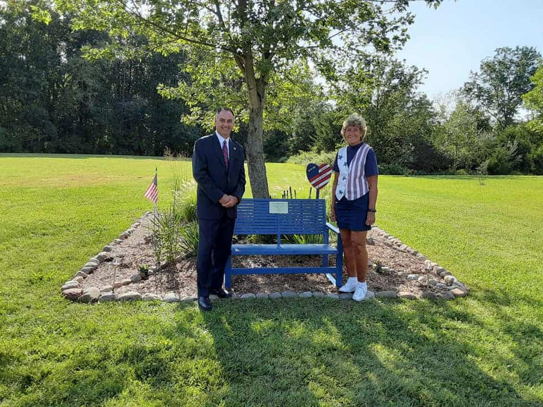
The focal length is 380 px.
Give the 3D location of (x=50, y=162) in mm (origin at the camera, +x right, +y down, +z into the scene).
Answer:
(-12056, -2238, 20484)

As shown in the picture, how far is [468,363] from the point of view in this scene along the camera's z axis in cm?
286

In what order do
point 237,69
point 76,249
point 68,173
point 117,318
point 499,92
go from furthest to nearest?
point 499,92, point 68,173, point 237,69, point 76,249, point 117,318

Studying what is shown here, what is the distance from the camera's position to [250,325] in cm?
331

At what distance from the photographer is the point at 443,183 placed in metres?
18.8

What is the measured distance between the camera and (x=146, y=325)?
3.26m

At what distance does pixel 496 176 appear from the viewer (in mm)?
26328

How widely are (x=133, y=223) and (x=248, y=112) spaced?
3071 millimetres

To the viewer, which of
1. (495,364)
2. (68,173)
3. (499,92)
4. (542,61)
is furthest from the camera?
(499,92)

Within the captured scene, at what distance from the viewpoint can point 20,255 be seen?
5.12 meters

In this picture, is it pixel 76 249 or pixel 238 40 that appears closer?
pixel 238 40

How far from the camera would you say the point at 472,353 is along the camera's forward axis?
2.99m

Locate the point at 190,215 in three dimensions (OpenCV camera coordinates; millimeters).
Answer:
(-1460, 220, 6797)

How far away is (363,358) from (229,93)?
4.87 meters

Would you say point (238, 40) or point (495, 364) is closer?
point (495, 364)

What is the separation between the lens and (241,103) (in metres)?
6.48

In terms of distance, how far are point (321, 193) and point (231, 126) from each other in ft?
11.9

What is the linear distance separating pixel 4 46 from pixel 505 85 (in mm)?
55920

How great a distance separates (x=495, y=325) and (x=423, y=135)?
1114 inches

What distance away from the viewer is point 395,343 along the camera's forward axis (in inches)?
123

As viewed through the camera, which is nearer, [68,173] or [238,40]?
[238,40]

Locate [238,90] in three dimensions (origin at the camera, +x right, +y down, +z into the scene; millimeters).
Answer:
(-602, -2098, 6941)

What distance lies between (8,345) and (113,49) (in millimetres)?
3935
